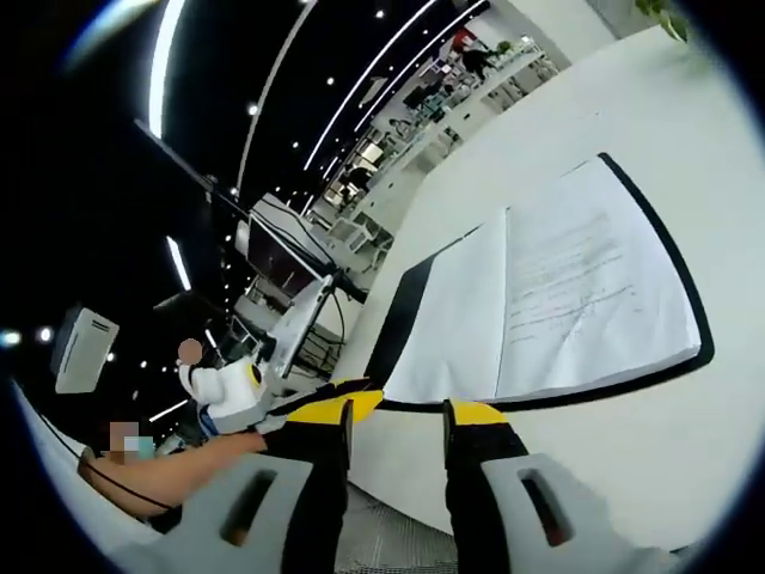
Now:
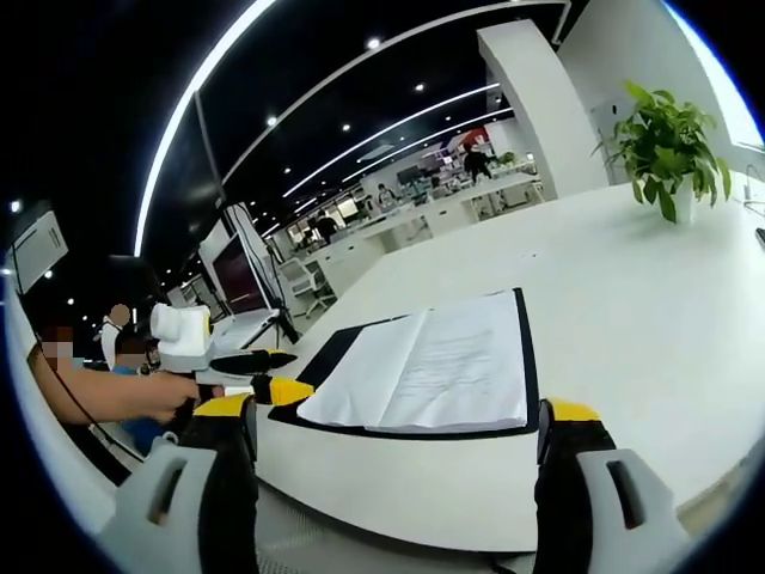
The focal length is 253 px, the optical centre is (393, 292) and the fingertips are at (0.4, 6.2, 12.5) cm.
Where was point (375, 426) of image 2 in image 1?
[491, 398]
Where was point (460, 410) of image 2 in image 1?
[614, 348]
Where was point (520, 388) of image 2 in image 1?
[679, 291]
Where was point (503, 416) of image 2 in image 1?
[677, 346]
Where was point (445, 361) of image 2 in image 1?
[561, 272]
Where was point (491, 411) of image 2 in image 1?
[658, 341]
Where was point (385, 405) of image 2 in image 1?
[497, 361]
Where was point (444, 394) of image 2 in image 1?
[578, 325]
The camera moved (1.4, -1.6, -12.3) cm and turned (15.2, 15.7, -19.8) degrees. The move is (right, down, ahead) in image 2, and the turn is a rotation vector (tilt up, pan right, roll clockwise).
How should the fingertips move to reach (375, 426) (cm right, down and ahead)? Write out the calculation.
In image 1: (491, 398)
Lens distortion: noticeable, but triangulation still works here
Corrected for the turn = (491, 398) rotated by (-15.2, -15.7, 19.8) degrees = (370, 500)
Disparity in y = 500 - 426 = 74 px
Pixels from centre = 500 - 292 = 208 px
Depth = (focal length * move down - pixels from centre * move ahead) / disparity = (253 * (-1.6) - 208 * (-12.3)) / 74 = (-404.8 - (-2558.4)) / 74 = 2153.6 / 74 = 29.1 cm
Right of the camera ≈ -2.2 cm
Down from the camera ≈ 17.1 cm
Offset = (right, down, depth) - fingertips = (-2.2, 17.1, 29.1) - (0.4, 6.2, 12.5) = (-2.6, 10.9, 16.6) cm
Between the fingers? no
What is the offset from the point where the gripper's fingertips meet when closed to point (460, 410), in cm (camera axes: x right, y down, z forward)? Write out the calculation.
In image 1: (614, 348)
Lens distortion: too large to triangulate
Depth by eye ≈ 26.4 cm
Right of the camera ≈ 7.9 cm
Down from the camera ≈ 13.8 cm
Offset = (right, down, depth) - fingertips = (7.9, 13.8, 26.4) - (0.4, 6.2, 12.5) = (7.5, 7.6, 13.9) cm
Between the fingers? no
